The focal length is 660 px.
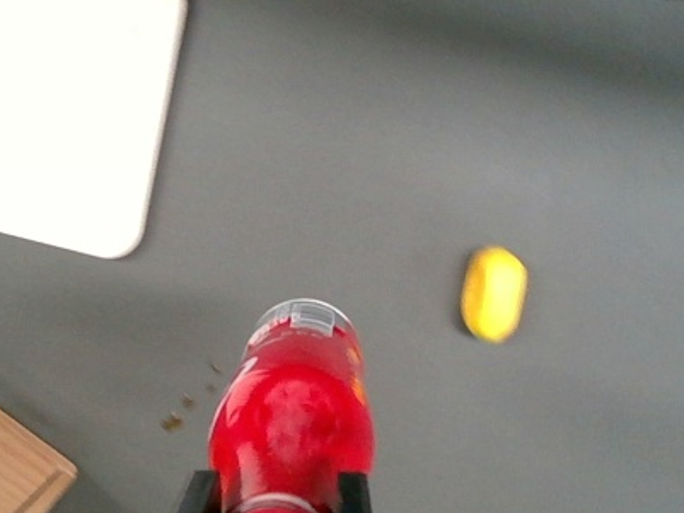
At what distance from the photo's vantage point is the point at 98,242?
61.0 cm

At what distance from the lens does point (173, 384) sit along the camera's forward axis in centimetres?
63.2

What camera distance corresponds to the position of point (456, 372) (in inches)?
24.82

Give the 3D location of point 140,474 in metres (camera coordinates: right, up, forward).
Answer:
(-0.204, -0.221, 0.647)

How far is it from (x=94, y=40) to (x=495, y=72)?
35.7 centimetres

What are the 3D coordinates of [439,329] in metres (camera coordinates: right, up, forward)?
(0.091, -0.070, 0.624)

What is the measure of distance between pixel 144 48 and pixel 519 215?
1.212 feet

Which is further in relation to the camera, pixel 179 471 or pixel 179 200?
pixel 179 471

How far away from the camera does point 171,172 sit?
0.602 metres

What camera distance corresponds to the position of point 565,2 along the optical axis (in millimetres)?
582

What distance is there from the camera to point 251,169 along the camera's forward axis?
602 mm

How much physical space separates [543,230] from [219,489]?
0.515 meters

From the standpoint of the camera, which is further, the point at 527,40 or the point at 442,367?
the point at 442,367

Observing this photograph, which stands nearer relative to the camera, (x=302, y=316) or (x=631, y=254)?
(x=302, y=316)

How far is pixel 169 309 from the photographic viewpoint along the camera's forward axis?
2.038ft

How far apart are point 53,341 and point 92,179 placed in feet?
0.540

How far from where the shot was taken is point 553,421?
0.638m

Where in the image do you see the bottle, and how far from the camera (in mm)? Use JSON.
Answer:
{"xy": [285, 461], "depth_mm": 155}
